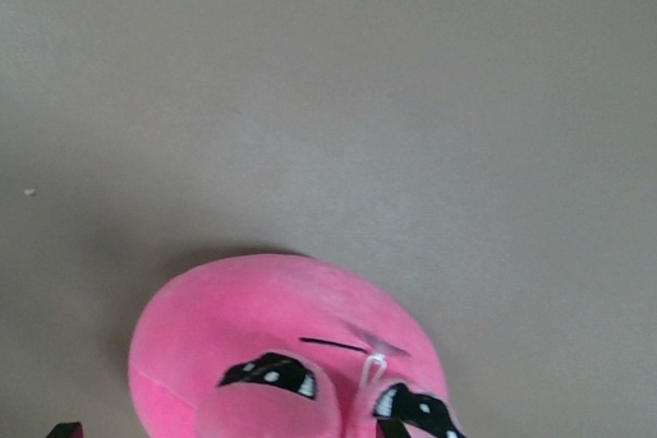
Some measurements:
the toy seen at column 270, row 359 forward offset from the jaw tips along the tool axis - 42 millimeters.
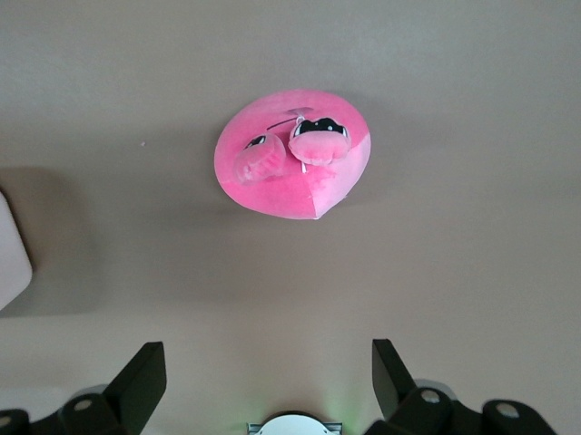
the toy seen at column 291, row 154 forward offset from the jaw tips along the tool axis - 188 millimeters.
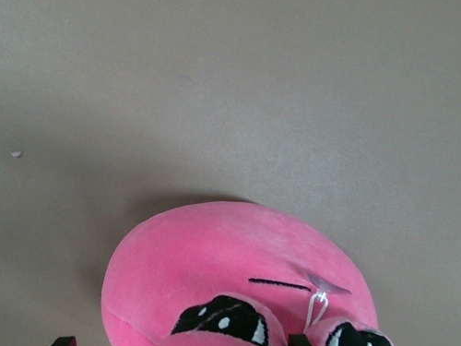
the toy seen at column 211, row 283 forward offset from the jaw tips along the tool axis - 21 millimeters.
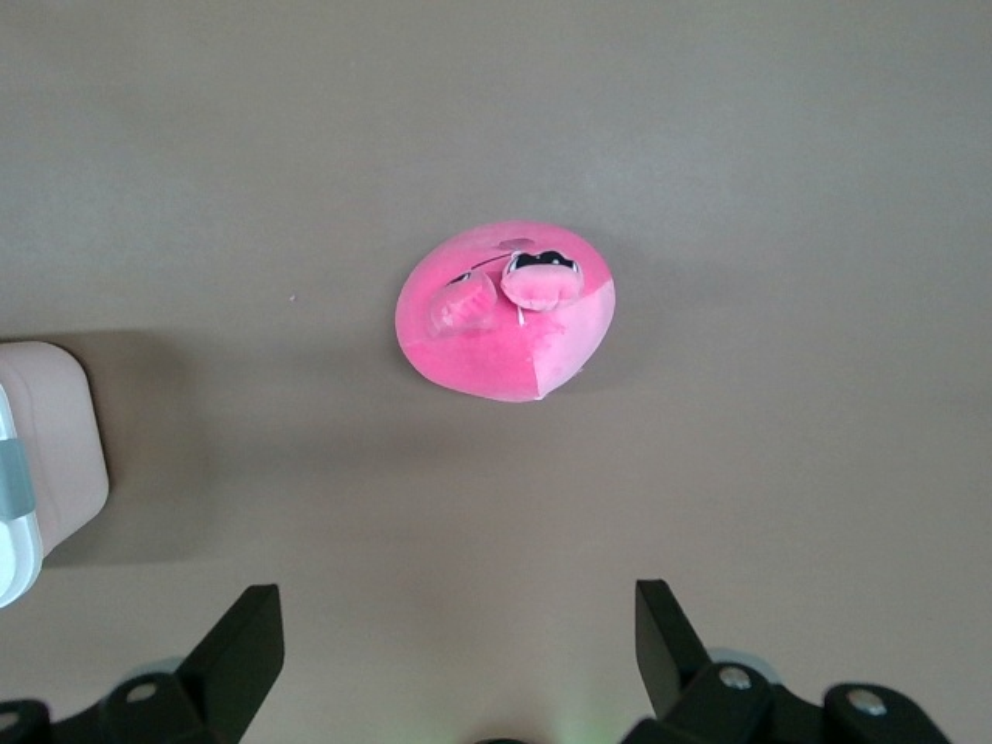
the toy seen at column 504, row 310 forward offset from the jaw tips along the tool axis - 280 millimeters.
